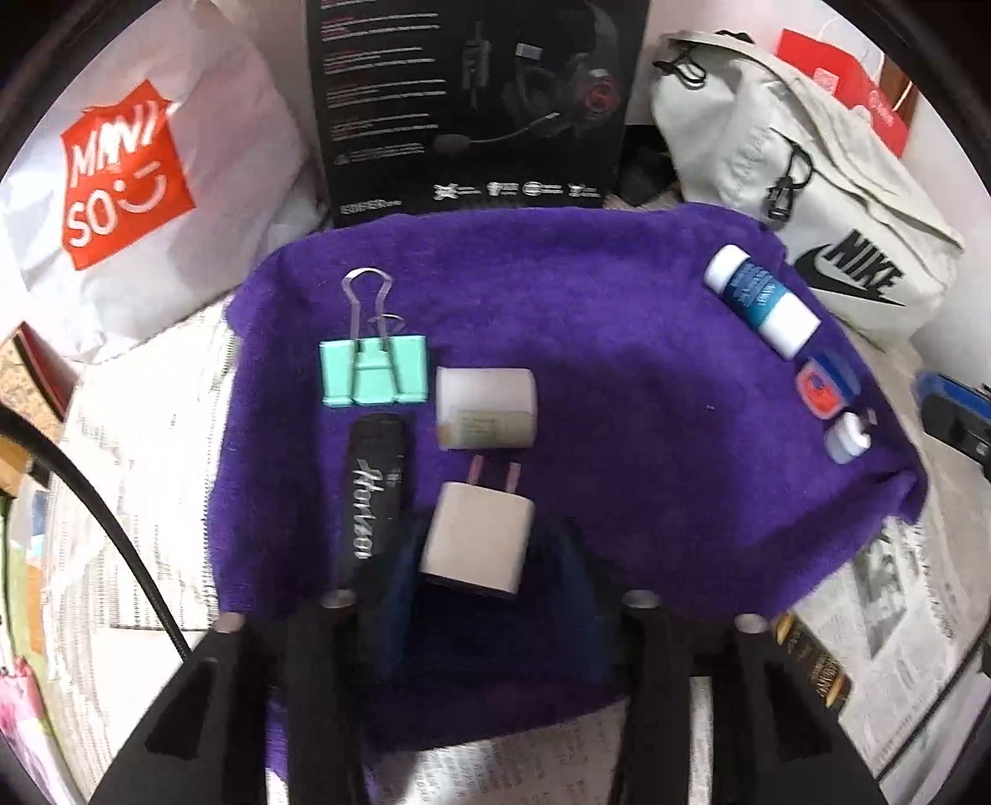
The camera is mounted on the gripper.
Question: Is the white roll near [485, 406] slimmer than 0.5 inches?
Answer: no

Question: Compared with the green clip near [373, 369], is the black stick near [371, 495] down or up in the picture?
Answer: down

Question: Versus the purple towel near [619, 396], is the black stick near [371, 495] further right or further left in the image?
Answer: left

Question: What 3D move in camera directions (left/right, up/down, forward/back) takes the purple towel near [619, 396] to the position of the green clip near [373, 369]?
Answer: 4.0 inches to the left; 0.3 inches up; 0.6 inches back

